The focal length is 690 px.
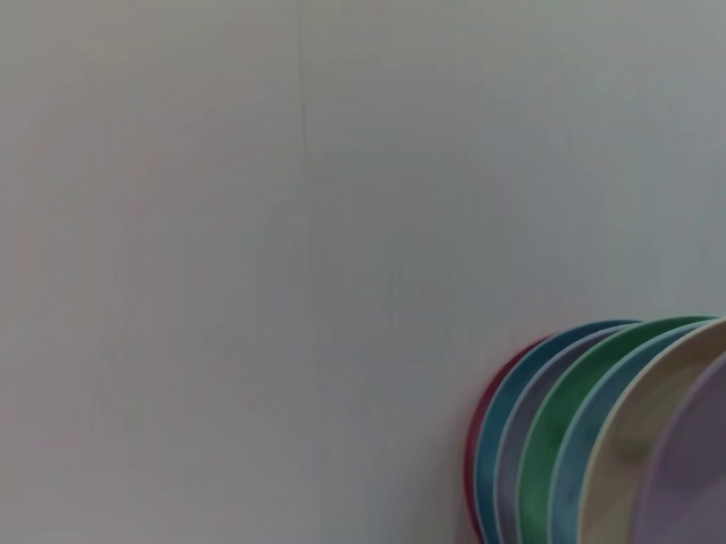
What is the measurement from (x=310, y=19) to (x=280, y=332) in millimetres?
217

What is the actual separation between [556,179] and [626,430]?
230 mm

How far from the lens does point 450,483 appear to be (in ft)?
1.48

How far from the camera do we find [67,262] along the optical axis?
0.45 m

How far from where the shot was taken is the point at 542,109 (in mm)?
480

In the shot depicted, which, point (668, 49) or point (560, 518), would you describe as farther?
point (668, 49)

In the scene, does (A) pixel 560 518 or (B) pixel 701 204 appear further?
(B) pixel 701 204

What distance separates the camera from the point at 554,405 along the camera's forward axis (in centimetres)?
34.8

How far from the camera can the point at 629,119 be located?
481 millimetres

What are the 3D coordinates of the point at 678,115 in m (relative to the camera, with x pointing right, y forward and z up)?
(0.223, 0.482, 0.111)

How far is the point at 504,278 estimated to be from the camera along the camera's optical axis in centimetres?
46.7

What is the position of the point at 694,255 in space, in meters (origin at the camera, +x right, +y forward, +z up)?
(0.230, 0.474, 0.013)

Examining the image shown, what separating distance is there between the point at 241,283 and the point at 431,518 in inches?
7.75

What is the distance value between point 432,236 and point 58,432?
0.27 metres

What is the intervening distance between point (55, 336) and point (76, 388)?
0.04 meters

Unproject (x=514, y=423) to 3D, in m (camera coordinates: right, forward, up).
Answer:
(0.088, 0.382, -0.082)

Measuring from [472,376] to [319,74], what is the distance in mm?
231

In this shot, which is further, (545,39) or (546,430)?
(545,39)

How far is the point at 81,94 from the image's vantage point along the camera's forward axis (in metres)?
0.47

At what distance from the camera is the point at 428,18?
0.48m

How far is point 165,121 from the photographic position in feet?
1.54
